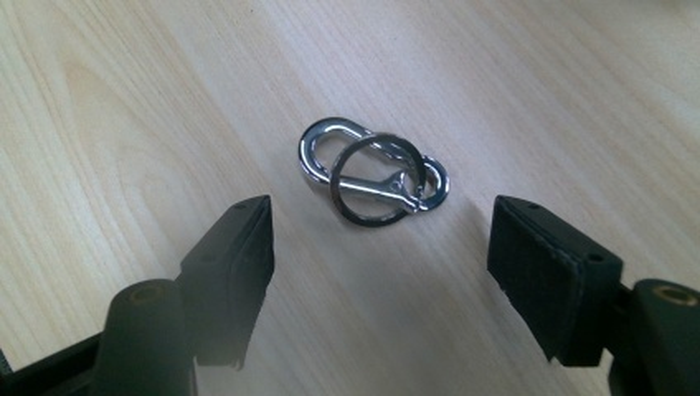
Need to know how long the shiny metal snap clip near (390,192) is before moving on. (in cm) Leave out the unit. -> 4.7
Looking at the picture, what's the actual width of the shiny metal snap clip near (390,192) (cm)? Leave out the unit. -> 3.0
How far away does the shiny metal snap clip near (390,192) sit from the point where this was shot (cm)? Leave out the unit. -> 11.5
